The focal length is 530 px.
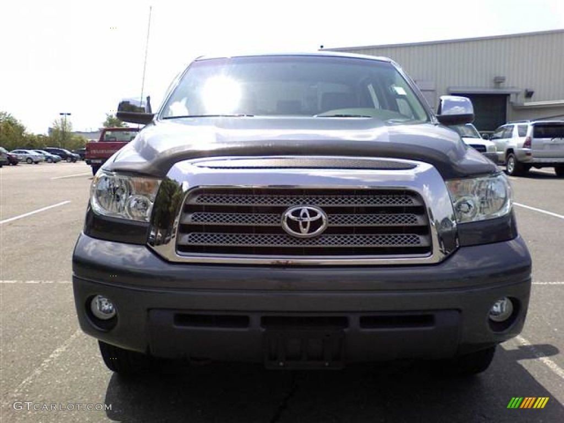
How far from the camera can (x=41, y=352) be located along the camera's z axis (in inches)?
136

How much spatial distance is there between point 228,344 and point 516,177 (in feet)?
56.9

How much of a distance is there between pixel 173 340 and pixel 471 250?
133cm

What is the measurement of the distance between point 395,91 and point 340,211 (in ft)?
6.15

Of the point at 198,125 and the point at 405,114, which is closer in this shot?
the point at 198,125

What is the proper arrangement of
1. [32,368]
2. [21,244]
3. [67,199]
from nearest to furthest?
[32,368] < [21,244] < [67,199]

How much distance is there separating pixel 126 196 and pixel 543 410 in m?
2.35

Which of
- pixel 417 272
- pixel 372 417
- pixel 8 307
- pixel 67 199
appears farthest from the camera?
pixel 67 199

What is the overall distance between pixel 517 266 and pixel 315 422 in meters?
1.21

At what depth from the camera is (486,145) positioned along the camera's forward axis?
15492mm

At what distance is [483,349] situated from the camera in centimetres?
262

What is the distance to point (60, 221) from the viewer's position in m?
8.56

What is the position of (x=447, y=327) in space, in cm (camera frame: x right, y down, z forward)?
(69, 49, 222)

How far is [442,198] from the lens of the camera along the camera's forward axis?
2.30 metres

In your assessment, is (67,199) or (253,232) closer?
(253,232)

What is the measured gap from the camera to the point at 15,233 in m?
7.62

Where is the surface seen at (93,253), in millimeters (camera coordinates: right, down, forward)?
(-838, 187, 2357)

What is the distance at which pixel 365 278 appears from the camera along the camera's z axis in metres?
2.20

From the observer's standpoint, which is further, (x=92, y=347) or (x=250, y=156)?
(x=92, y=347)

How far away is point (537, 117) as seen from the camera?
102ft

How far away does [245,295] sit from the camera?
7.13ft

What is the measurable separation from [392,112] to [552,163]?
15187 mm

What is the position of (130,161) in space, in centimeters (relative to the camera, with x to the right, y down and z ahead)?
(-72, -24, 252)
